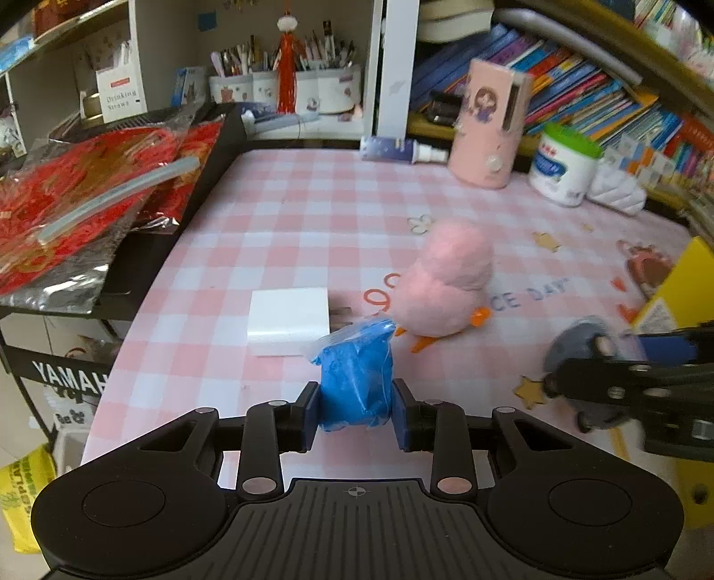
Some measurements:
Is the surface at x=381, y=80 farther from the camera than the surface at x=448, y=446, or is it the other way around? the surface at x=381, y=80
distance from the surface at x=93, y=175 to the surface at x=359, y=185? 33.6 cm
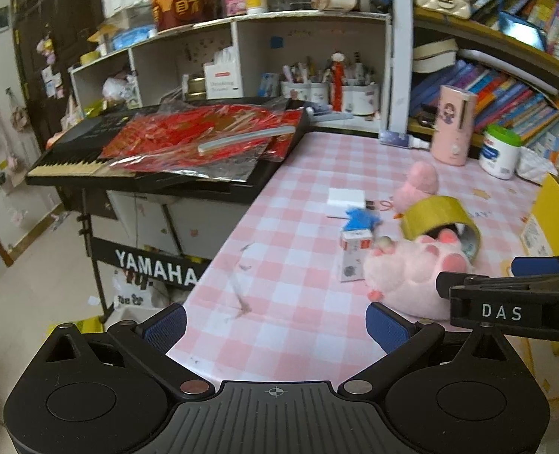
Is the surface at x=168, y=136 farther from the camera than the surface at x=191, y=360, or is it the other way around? the surface at x=168, y=136
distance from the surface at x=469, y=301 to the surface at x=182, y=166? 40.9 cm
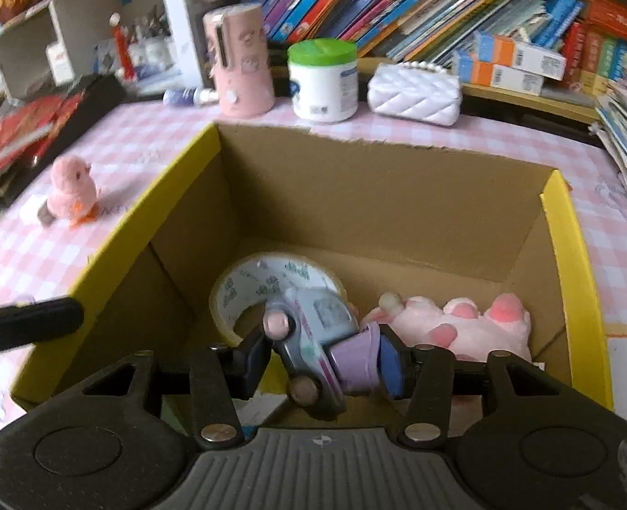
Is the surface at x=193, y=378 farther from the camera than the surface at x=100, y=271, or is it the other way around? the surface at x=100, y=271
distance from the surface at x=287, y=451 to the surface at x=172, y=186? 18.7 cm
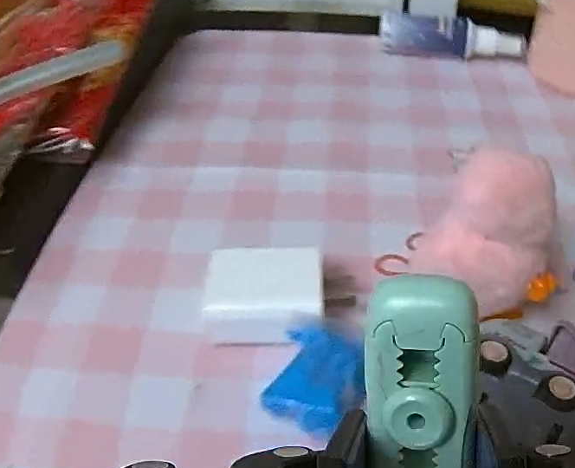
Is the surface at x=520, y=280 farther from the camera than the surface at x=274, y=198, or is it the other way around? the surface at x=274, y=198
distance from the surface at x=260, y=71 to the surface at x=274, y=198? 16.3 cm
